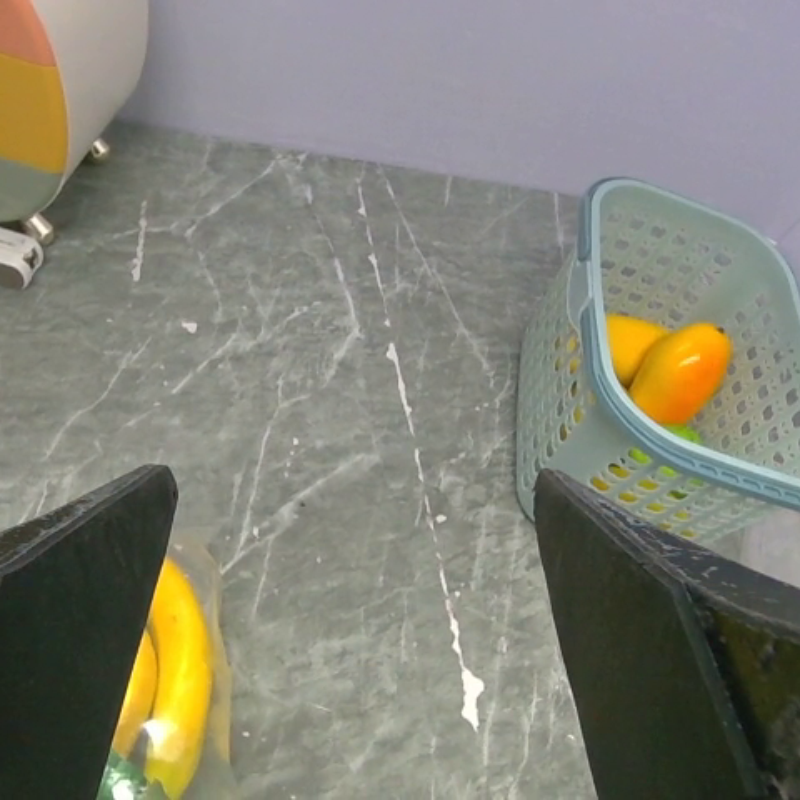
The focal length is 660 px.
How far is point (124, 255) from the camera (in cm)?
56.7
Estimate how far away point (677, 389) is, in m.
0.562
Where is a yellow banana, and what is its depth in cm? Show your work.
Location: (174, 729)
Endpoints: (159, 677), (212, 680)
Apparent span = sqrt((212 - 159)**2 + (680 - 677)**2) = 53 px
Actual span ~ 2.8 cm
Distance = focal length * actual span / apparent span = 660 * 2.8 / 53 = 34.9 cm
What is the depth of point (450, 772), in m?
0.407
